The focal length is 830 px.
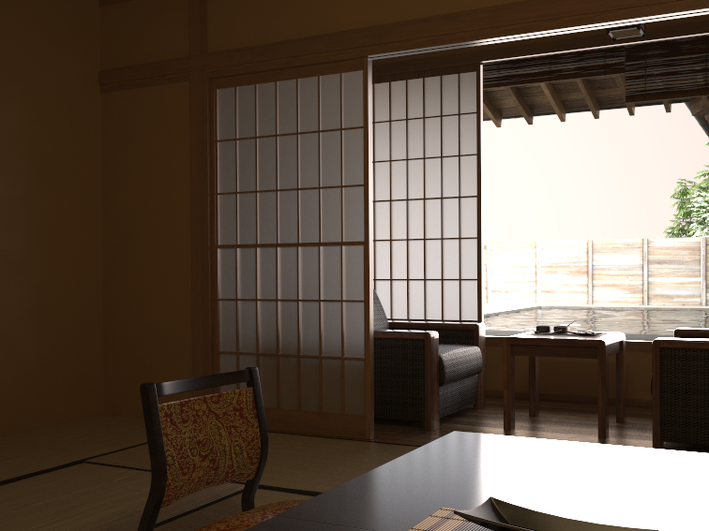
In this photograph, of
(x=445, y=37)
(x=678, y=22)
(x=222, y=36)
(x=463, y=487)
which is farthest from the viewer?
(x=678, y=22)

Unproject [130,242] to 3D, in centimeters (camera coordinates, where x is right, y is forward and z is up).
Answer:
(-132, 494, 14)

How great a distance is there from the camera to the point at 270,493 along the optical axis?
126 inches

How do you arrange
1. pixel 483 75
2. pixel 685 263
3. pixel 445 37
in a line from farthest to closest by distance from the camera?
1. pixel 685 263
2. pixel 483 75
3. pixel 445 37

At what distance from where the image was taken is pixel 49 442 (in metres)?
4.23

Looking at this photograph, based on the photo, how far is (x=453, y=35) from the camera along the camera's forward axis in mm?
3965

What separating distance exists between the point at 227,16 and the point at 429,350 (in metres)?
2.14

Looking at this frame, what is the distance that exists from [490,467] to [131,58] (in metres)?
3.72

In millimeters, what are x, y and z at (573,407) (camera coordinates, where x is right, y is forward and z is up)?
(1355, 5094, -882)

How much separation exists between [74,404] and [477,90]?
10.8 feet

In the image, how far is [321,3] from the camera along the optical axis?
432 centimetres

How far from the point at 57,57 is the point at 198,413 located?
303 cm

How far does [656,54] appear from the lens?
5.19 metres

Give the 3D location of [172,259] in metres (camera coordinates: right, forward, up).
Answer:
(-1.04, 4.79, 0.03)

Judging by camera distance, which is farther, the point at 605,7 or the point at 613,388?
the point at 613,388

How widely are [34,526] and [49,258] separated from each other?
7.15 ft

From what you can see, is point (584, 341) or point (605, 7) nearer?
point (605, 7)

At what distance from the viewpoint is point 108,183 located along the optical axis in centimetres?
503

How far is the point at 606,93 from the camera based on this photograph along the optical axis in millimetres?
6758

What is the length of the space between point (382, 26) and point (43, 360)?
2.58 metres

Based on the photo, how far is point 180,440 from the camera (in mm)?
2427

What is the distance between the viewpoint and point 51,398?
4697 mm

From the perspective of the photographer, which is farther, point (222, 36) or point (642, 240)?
point (642, 240)
